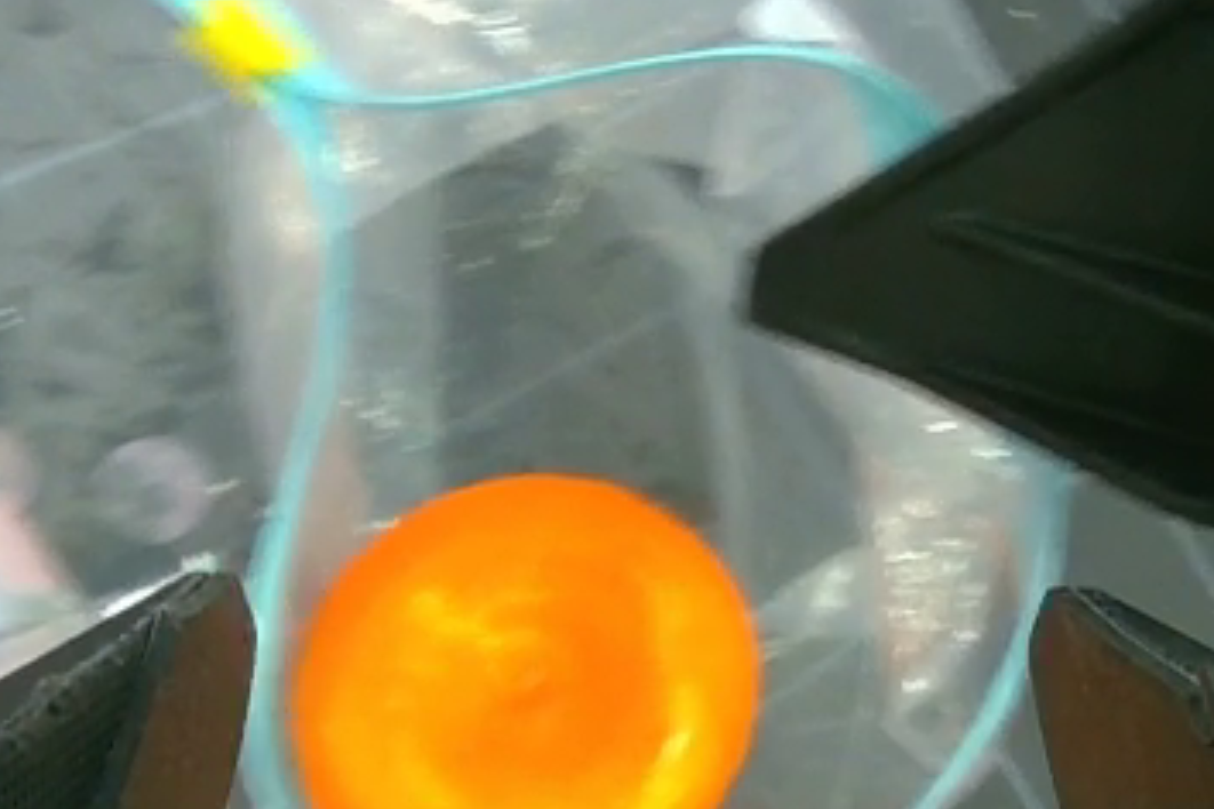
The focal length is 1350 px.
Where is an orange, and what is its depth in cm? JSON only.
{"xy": [526, 670], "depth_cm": 22.9}
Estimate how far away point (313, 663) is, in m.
0.230
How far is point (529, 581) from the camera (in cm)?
23.2
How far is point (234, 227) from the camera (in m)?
0.349
